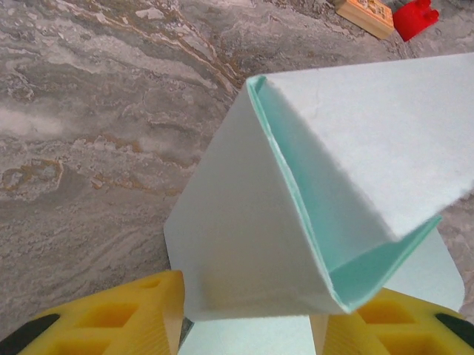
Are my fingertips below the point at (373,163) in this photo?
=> Yes
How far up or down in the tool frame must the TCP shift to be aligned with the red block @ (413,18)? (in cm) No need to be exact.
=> Up 9 cm
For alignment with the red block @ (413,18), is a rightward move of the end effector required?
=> Yes
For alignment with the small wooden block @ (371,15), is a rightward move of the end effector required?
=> Yes
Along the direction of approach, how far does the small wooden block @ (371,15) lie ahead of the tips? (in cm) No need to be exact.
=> About 23 cm
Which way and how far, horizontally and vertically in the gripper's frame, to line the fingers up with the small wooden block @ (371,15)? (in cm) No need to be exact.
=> Right 12 cm; up 9 cm
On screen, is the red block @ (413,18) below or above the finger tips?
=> Above
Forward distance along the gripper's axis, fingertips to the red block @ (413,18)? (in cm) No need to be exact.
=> About 27 cm
